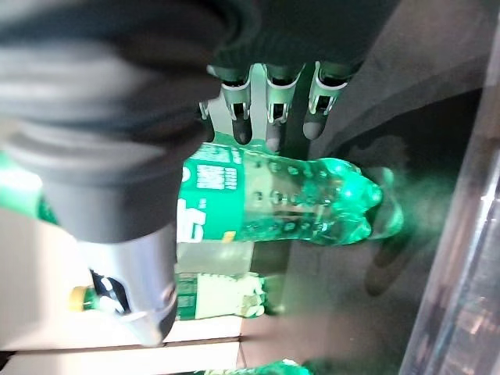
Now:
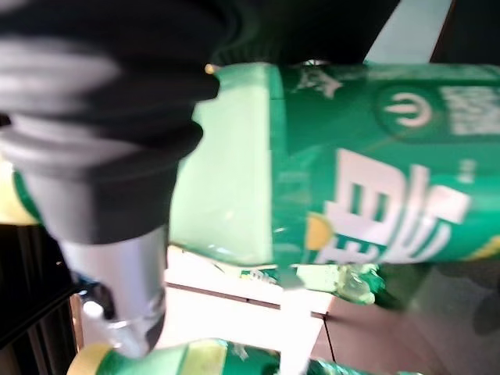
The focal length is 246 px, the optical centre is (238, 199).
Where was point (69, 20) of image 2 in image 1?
on the gripper
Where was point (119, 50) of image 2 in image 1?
on the gripper
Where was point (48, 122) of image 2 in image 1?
on the gripper
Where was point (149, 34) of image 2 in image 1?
on the gripper
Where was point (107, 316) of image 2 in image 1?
on the gripper
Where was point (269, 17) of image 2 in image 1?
on the gripper
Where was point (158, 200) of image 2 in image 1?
on the gripper
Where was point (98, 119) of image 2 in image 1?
on the gripper
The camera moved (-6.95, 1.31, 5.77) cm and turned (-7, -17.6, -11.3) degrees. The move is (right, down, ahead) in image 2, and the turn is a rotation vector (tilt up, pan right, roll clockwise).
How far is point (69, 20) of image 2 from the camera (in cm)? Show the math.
Match in image 1: it moves with the camera, so can't triangulate
Estimated depth ≈ 4.0 cm
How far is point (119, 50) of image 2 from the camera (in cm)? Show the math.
Match in image 1: it moves with the camera, so can't triangulate
Estimated depth ≈ 4.4 cm
